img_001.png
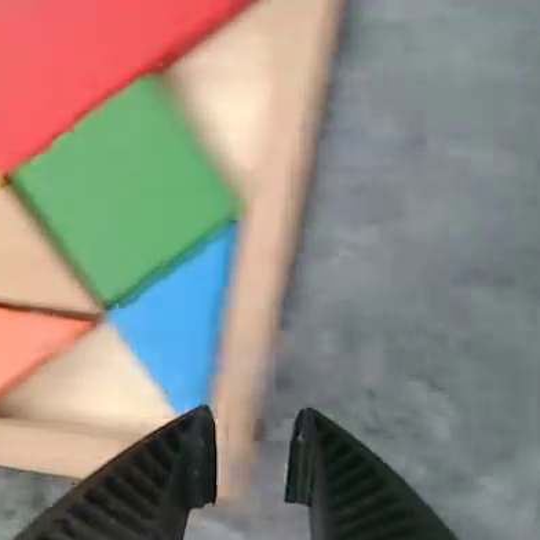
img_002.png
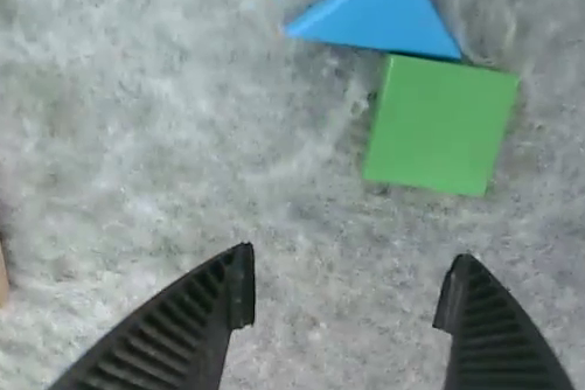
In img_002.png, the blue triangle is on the right.
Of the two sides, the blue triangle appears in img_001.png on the left.
